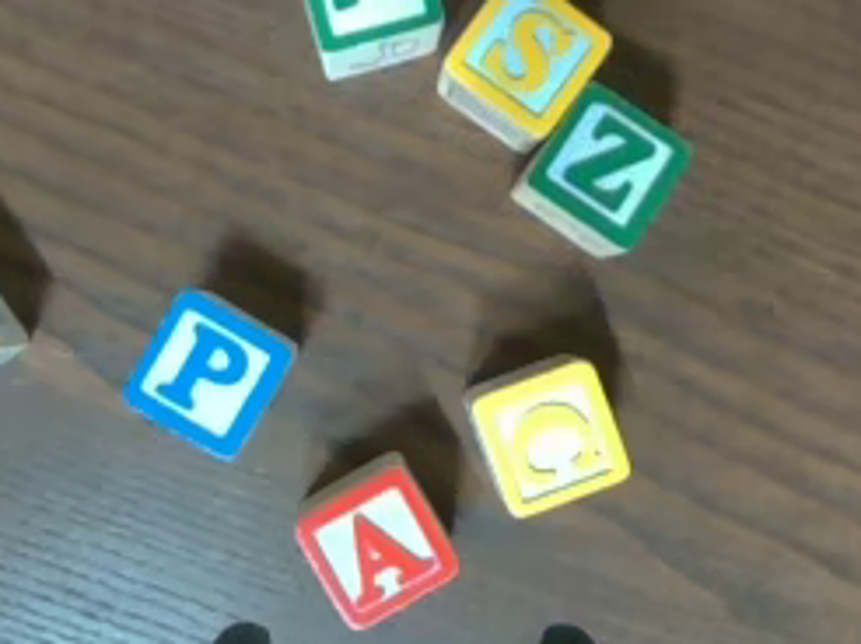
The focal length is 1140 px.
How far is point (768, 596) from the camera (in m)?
0.29
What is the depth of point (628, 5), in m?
0.30
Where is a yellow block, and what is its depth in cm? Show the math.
Pixel: (547, 439)
Endpoints: (527, 373), (569, 499)
Size in pixels = sqrt((569 - 527)^2 + (499 - 373)^2) = 133 px
Actual size ≈ 3.1 cm
Distance = focal length * actual size / size in pixels = 1140 * 3.1 / 133 = 26.6 cm
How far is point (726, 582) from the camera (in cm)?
29.5
